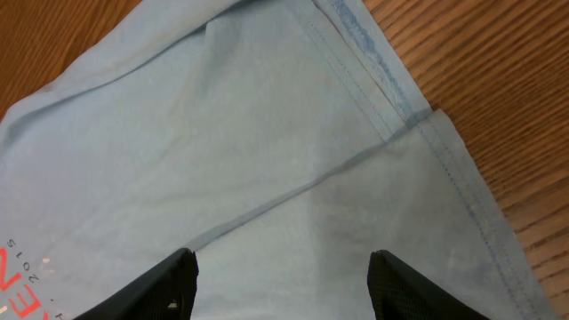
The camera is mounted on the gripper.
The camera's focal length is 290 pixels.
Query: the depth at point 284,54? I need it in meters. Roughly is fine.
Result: Estimated at 0.19 meters.
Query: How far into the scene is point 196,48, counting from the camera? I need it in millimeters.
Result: Maybe 207 millimeters.
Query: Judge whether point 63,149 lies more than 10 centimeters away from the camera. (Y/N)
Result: Y
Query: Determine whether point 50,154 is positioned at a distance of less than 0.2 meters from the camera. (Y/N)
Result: N
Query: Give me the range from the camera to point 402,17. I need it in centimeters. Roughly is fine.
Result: Somewhere near 16 centimeters.
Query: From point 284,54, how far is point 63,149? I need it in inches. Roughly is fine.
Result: 9 inches
